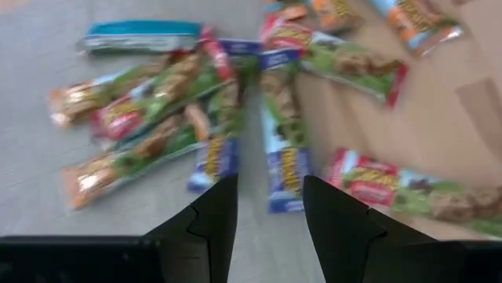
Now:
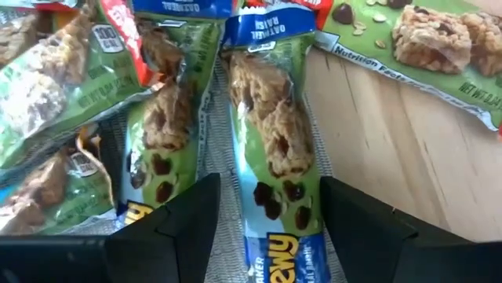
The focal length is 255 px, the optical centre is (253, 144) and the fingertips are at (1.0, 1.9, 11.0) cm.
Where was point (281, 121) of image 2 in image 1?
[285, 96]
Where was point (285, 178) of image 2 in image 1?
[289, 121]
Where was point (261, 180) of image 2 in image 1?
[276, 123]
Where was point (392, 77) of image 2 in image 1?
[336, 80]
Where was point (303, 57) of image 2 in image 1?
[295, 71]
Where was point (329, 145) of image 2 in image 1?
[310, 110]
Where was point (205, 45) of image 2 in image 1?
[249, 65]
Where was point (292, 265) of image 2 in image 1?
[295, 163]
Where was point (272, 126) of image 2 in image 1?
[281, 99]
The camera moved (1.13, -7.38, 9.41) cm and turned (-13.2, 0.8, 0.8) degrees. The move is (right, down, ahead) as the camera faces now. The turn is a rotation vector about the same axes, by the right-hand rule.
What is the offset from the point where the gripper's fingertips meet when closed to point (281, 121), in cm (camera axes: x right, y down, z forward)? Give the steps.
In image 1: (285, 96)
Lens distortion: small
With the camera's turn undone = (285, 96) rotated by (13.2, -0.8, -0.8) degrees = (282, 31)
Parallax in y = 31 − 121 = -90 px
Pixels from centre = 31 − 144 = -113 px
Depth = (focal length × move down − pixels from centre × move ahead) ÷ parallax = (255 × (-7.38) − (-113) × 9.41) ÷ (-90) = (-1881.9 − (-1063.33)) ÷ (-90) = -818.57 ÷ (-90) = 9.1 cm
Right of the camera = (x − centre x) × depth ÷ focal length = (281 − 253) × 9.1 ÷ 255 = 1.0 cm
Down from the camera = (y − centre y) × depth ÷ focal length = (121 − 144) × 9.1 ÷ 255 = -0.8 cm
From the fingertips = (right, down, depth) − fingertips = (1.0, -0.8, 9.1) − (1.0, 1.9, 11.0) = (0.0, -2.7, -1.9) cm
Between the fingers? no
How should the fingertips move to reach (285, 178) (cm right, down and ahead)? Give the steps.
In image 1: (289, 121)
Lens distortion: small
With the camera's turn undone = (289, 121) rotated by (13.2, -0.8, -0.8) degrees = (286, 59)
Parallax in y = 59 − 178 = -119 px
Pixels from centre = 59 − 144 = -85 px
Depth = (focal length × move down − pixels from centre × move ahead) ÷ parallax = (255 × (-7.38) − (-85) × 9.41) ÷ (-119) = (-1881.9 − (-799.85)) ÷ (-119) = -1082.05 ÷ (-119) = 9.1 cm
Right of the camera = (x − centre x) × depth ÷ focal length = (285 − 253) × 9.1 ÷ 255 = 1.1 cm
Down from the camera = (y − centre y) × depth ÷ focal length = (178 − 144) × 9.1 ÷ 255 = 1.2 cm
From the fingertips = (right, down, depth) − fingertips = (1.1, 1.2, 9.1) − (1.0, 1.9, 11.0) = (0.1, -0.7, -1.9) cm
Between the fingers? maybe
